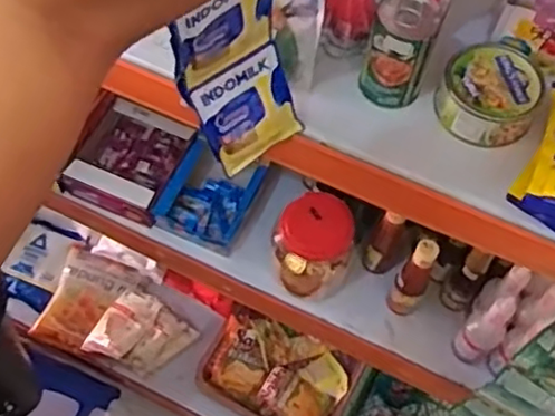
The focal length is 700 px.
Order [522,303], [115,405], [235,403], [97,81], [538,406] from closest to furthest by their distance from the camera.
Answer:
1. [97,81]
2. [538,406]
3. [522,303]
4. [235,403]
5. [115,405]

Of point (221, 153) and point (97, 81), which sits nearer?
point (97, 81)

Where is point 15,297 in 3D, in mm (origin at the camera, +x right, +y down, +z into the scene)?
(-467, 159, 1235)

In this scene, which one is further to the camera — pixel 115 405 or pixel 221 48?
pixel 115 405

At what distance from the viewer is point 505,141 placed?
572 mm

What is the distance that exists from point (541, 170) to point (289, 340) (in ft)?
2.60

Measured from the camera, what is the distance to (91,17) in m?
0.21

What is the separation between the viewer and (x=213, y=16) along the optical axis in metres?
0.46

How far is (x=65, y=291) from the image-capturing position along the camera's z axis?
4.041 feet

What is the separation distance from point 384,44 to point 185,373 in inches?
32.00

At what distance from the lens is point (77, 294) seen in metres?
1.23

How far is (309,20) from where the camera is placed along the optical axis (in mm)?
528

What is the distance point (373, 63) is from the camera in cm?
55.8

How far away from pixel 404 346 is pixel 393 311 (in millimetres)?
46

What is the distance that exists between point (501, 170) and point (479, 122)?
5.0 cm

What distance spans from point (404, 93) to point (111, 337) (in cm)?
79.0

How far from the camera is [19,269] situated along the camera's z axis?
1.25 meters

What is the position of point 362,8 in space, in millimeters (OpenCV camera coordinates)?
(69, -163, 573)

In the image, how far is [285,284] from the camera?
885 millimetres

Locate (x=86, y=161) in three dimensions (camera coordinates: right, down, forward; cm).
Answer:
(-26.4, -6.5, 96.2)

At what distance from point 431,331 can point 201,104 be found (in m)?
0.51

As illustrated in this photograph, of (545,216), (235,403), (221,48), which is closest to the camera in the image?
(221,48)

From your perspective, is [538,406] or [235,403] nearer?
[538,406]
